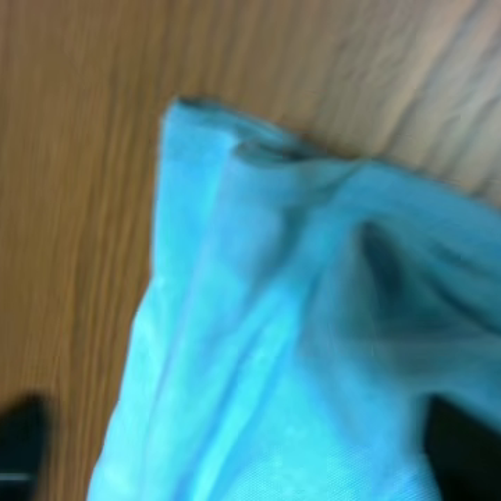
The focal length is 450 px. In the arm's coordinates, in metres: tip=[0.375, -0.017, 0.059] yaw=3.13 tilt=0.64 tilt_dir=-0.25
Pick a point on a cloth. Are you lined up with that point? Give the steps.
Cloth: pixel (354, 294)
Spot straight below the gripper: (346, 317)
Offset right in the image ≈ 0.002 m
Offset up in the image ≈ 0.008 m
Image right, in the arm's axes = (cos(yaw), sin(yaw)) = (cos(3.13), sin(3.13)) = (-1.000, 0.012)
Image up, in the arm's axes = (-sin(yaw), cos(yaw)) = (-0.012, -1.000)
Move = offset right · image right + offset up · image up = 0.002 · (-1.000, 0.012) + 0.008 · (-0.012, -1.000) = (-0.002, -0.008) m
New position = tip + move = (0.375, -0.017) + (-0.002, -0.008) = (0.373, -0.025) m
Length of the move = √((-0.002)² + (-0.008)²) = 0.008 m
Lined up (within 0.02 m)? 0.008 < 0.02, so yes
